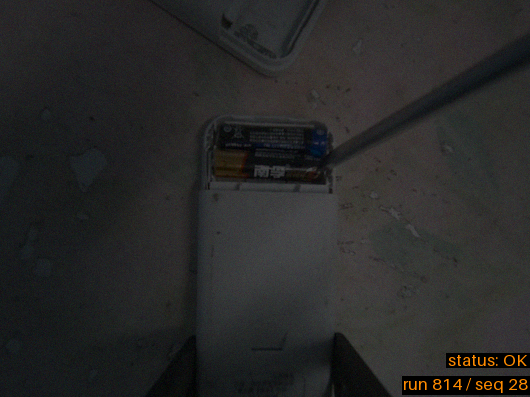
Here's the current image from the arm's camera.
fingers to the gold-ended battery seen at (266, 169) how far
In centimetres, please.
6.7
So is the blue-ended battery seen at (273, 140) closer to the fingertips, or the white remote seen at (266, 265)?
white remote
